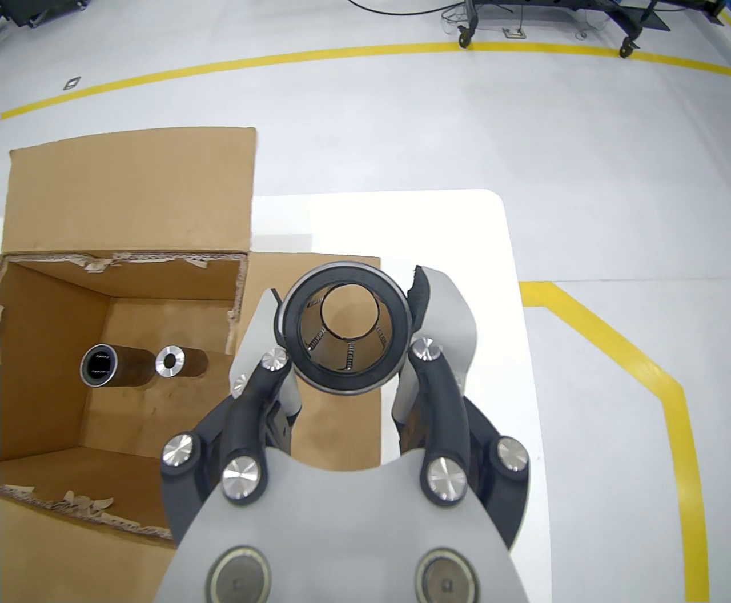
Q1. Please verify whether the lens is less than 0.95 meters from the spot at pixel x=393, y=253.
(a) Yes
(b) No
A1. a

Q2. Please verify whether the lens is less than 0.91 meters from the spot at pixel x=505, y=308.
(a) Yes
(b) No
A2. a

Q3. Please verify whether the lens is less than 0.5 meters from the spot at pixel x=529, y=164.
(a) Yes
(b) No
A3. b

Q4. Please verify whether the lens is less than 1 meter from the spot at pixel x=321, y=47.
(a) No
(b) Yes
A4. a

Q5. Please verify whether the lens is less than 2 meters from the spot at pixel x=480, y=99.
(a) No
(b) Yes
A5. b

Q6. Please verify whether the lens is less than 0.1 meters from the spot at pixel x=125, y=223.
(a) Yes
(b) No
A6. b

